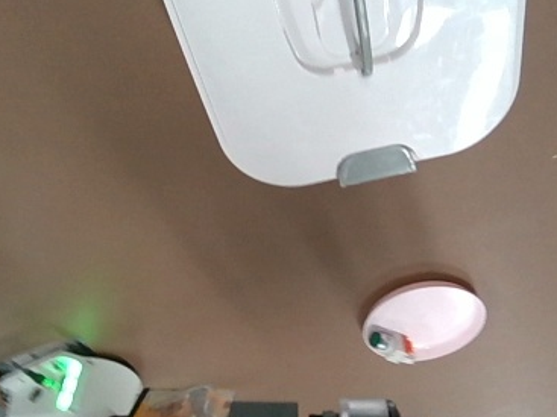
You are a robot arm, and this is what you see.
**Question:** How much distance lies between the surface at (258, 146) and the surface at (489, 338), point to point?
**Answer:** 65 centimeters

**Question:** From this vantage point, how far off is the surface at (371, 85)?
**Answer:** 44 centimeters

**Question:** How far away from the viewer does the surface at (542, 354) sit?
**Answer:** 98 centimeters

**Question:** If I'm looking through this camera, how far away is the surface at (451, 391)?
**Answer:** 105 centimeters

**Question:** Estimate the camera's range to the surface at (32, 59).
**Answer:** 58 centimeters

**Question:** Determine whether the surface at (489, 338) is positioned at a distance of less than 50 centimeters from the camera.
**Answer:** no

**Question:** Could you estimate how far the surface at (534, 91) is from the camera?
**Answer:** 63 centimeters

